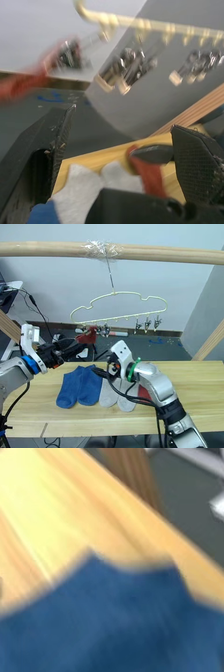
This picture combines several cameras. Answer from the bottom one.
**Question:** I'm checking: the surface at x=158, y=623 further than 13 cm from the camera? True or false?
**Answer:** true

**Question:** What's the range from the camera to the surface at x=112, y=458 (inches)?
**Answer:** approximately 18.3 in

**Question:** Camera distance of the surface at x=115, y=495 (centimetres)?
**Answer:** approximately 44.0 cm

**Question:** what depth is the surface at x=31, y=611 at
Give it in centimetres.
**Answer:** approximately 35.2 cm

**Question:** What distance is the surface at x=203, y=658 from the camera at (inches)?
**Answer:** approximately 11.0 in

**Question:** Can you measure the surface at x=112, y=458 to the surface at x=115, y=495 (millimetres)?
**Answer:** approximately 49 mm

